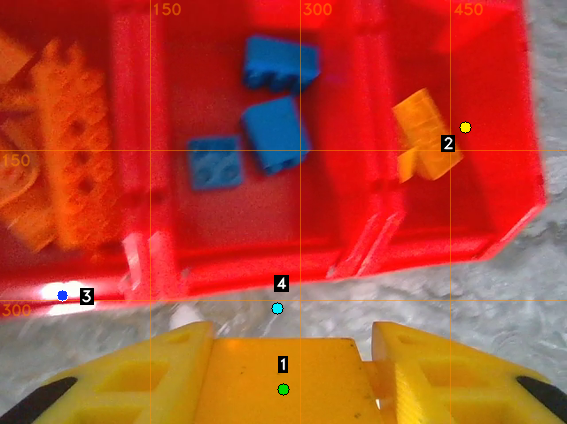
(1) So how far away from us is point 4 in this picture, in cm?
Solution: 24.9cm.
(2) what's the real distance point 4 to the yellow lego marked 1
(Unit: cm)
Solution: 17.7cm.
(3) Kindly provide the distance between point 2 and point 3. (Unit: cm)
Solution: 29.4cm.
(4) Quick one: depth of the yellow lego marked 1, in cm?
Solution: 7.5cm.
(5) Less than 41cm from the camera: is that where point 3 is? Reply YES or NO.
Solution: YES.
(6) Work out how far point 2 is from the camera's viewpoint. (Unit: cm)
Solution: 27.1cm.
